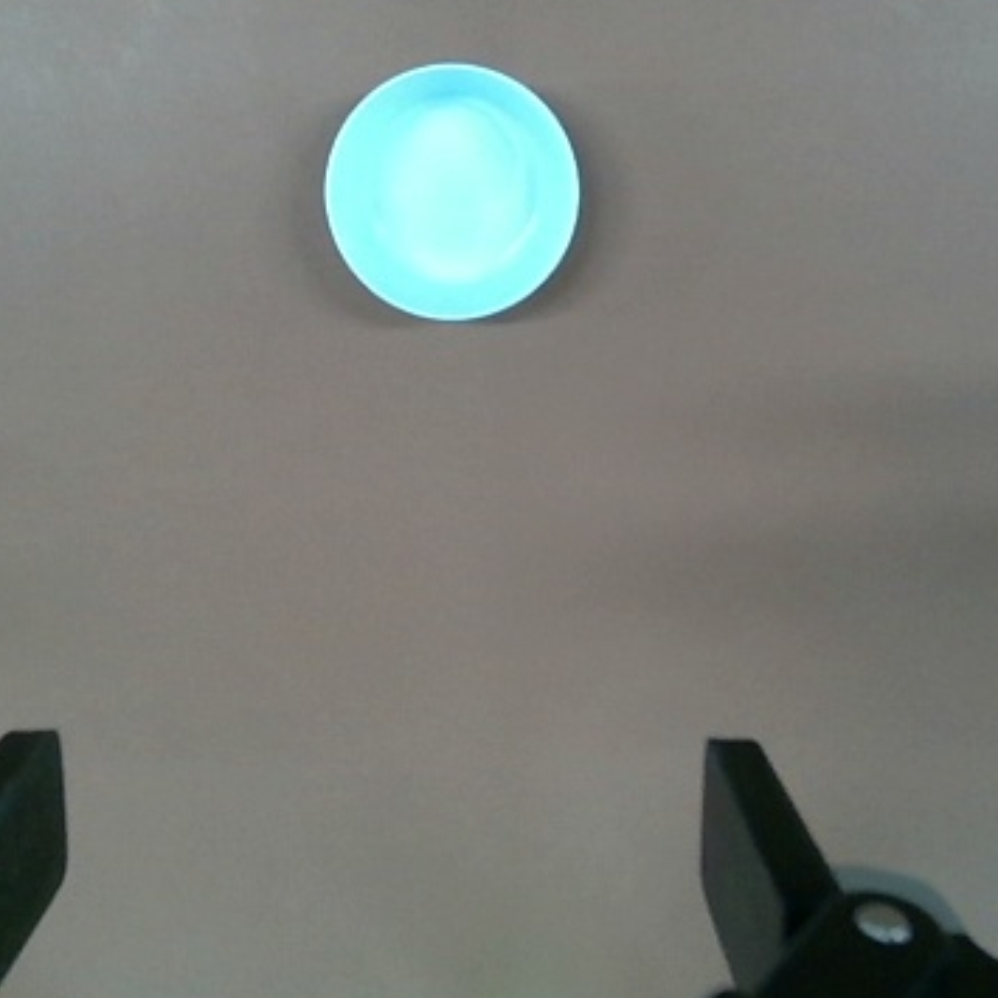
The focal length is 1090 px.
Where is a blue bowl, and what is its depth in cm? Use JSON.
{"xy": [454, 192], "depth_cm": 55.2}
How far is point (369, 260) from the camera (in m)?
0.54
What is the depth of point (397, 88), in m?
0.52
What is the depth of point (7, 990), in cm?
65.3
